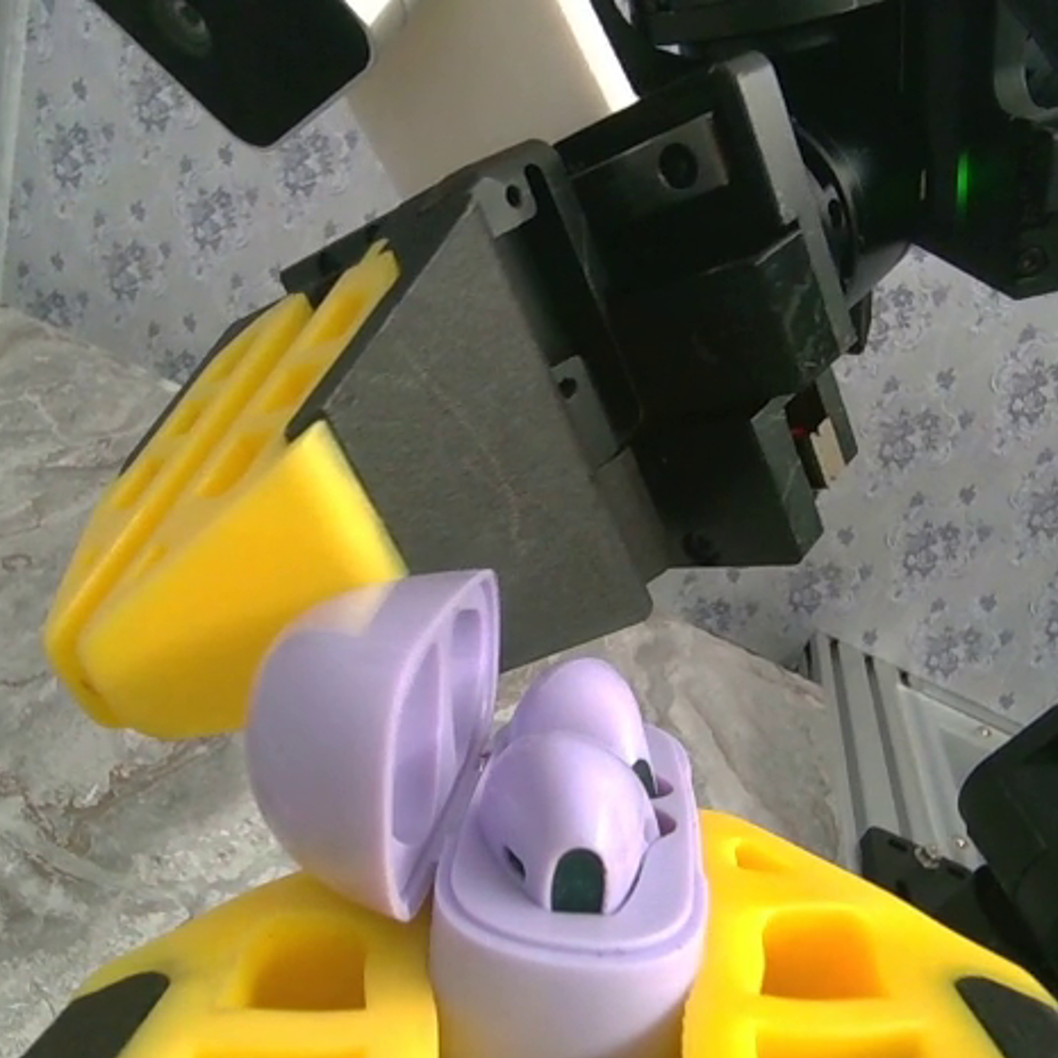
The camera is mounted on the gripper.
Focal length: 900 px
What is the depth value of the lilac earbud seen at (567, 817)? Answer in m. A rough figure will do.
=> 0.06 m
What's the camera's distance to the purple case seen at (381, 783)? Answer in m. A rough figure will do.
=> 0.06 m
